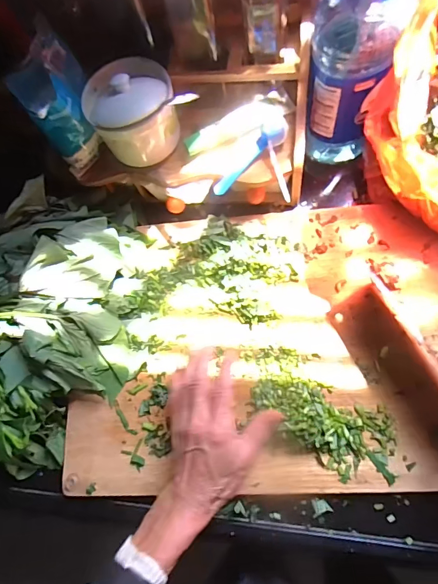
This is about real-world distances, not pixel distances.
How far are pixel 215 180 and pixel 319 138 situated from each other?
155 millimetres

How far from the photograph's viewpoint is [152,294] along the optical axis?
49.9 centimetres

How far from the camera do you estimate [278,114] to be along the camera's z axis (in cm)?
47.3

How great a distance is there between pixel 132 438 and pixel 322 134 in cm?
43.6

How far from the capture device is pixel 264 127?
0.462 m

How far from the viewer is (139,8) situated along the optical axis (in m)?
0.412

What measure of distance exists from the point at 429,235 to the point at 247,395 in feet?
0.960

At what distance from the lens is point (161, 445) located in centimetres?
44.6

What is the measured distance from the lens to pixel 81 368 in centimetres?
44.3

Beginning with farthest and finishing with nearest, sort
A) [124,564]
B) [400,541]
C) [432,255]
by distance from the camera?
[432,255]
[400,541]
[124,564]

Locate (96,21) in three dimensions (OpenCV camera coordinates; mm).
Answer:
(-137, -301, 443)

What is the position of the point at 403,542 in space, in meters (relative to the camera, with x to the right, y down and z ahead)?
(0.186, 0.253, 0.401)

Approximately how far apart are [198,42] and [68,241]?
282mm

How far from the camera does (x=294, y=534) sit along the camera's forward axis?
418 mm

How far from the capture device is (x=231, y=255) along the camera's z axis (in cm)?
48.7

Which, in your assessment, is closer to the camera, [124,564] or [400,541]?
[124,564]

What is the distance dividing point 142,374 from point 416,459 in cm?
31.0

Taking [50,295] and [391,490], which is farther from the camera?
[50,295]

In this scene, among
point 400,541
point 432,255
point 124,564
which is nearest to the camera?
point 124,564

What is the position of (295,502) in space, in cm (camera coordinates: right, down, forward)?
(8.2, 22.6, 42.6)

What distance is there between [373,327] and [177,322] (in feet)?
0.761

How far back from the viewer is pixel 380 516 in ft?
1.354

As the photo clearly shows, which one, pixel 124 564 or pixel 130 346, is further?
pixel 130 346
